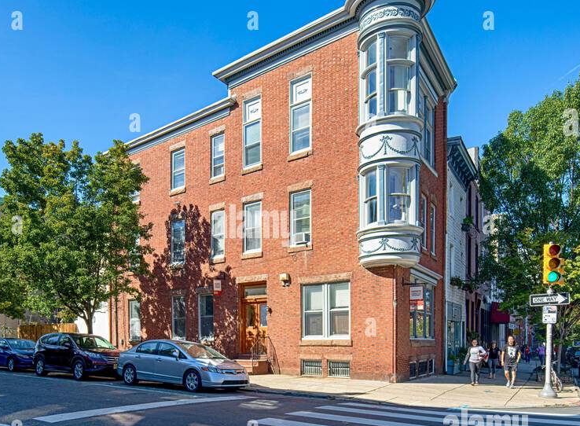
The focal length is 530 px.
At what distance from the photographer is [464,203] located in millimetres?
28757

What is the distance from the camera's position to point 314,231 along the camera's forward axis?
1927 cm

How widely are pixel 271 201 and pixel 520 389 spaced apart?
10831 mm

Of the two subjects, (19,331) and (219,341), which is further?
(19,331)

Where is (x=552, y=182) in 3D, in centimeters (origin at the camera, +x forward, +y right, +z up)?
(2284, 1080, 118)

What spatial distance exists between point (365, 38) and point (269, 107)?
4.84 m

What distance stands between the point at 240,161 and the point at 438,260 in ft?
30.2

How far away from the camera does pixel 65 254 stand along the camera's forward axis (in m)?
19.4

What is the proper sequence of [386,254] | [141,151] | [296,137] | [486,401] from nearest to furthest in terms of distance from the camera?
1. [486,401]
2. [386,254]
3. [296,137]
4. [141,151]

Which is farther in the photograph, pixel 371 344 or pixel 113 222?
pixel 113 222

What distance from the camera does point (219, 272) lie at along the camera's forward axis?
2181 cm

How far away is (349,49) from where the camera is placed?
19448 mm

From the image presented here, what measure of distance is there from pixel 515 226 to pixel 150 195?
55.3 ft

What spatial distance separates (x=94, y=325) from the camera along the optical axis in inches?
1092

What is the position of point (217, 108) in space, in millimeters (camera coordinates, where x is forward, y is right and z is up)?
(23210, -3209, 4512)

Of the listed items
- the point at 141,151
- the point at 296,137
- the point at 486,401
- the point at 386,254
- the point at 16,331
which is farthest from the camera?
the point at 16,331

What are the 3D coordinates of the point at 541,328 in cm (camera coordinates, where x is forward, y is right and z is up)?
(2684, 1255, -582)

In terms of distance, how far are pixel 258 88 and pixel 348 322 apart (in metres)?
10.3

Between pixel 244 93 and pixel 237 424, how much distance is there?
54.0 ft

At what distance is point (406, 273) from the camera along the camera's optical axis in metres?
17.9

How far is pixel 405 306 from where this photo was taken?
58.2 feet

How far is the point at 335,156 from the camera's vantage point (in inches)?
756

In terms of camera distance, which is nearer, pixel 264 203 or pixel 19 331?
pixel 264 203
